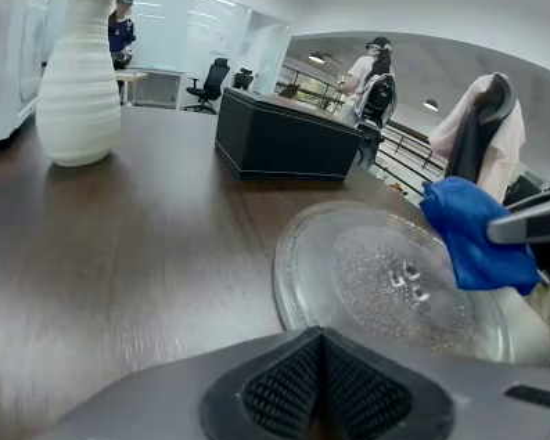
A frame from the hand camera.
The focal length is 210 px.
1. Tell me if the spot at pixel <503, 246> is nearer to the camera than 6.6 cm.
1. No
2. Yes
1
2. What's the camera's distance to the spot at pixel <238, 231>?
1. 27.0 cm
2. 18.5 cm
2
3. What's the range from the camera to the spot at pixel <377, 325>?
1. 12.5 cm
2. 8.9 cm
1
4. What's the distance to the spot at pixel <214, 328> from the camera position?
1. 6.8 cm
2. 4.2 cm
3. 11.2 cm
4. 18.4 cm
3
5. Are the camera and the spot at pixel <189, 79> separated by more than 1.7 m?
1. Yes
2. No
1
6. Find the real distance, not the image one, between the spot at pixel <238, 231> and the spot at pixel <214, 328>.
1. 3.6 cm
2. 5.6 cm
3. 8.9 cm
3
